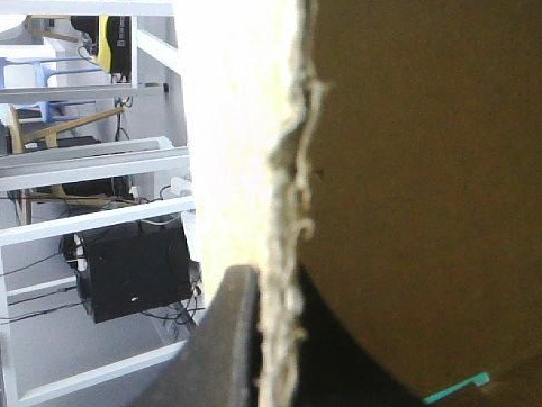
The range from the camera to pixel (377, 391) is 0.07m.
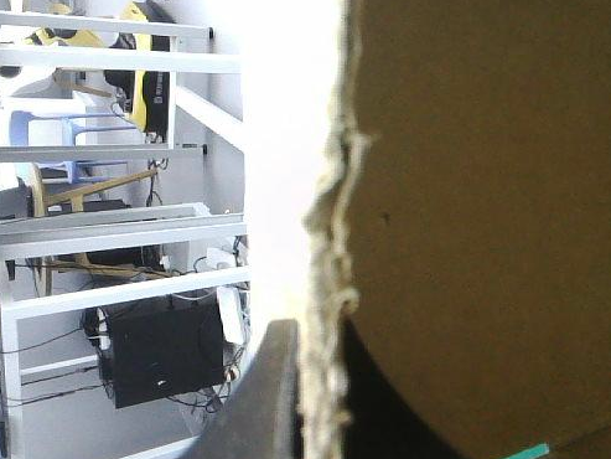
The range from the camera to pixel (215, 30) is 3.22m.
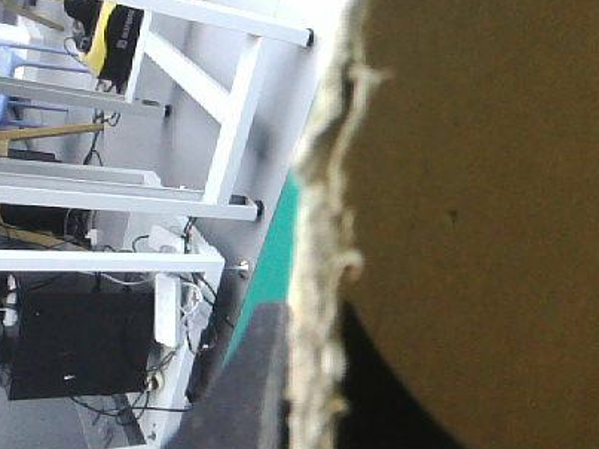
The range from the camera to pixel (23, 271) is 2.57m.
